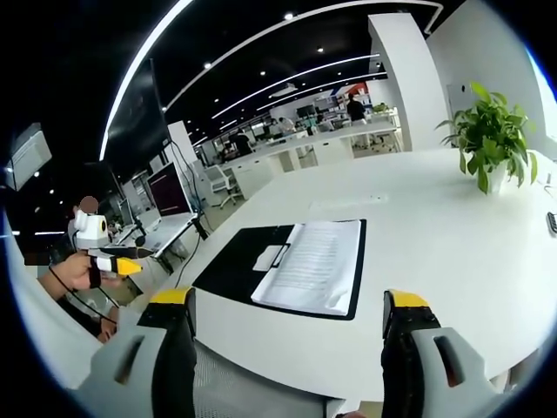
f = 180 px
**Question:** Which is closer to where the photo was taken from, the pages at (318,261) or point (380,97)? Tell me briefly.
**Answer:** Of the pages at (318,261) and point (380,97), the shallower in depth is the pages at (318,261).

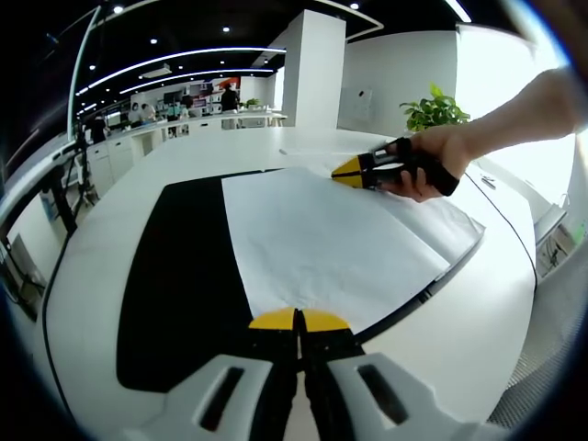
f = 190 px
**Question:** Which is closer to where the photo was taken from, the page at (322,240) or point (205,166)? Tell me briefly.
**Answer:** Of the page at (322,240) and point (205,166), the shallower in depth is the page at (322,240).

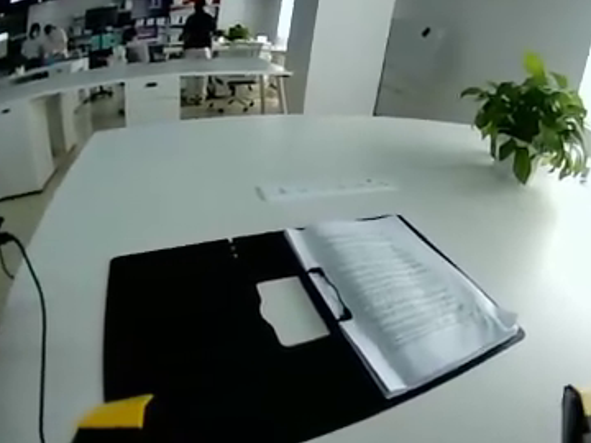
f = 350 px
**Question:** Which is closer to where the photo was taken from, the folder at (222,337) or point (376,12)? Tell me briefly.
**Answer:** Of the folder at (222,337) and point (376,12), the shallower in depth is the folder at (222,337).

